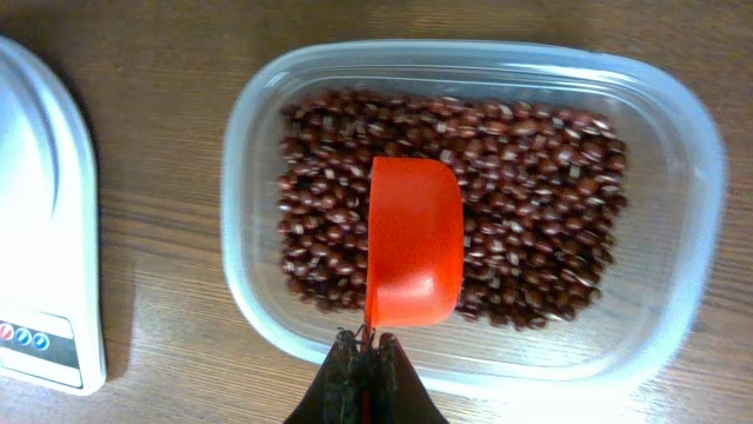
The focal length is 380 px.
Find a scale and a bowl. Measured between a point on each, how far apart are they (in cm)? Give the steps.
Scale: pixel (51, 329), depth ≈ 24.1 cm
Bowl: pixel (586, 74), depth ≈ 11.3 cm
Gap in the image plane ≈ 29.3 cm
Depth gap = 24.1 - 11.3 = 12.8 cm
Distance = sqrt(gap in the image plane^2 + depth gap^2) = sqrt(29.3^2 + 12.8^2) = 32.0 cm
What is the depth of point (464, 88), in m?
0.14
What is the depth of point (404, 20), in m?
0.19
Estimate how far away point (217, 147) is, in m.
0.22
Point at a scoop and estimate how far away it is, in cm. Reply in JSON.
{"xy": [414, 280], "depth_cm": 9.7}
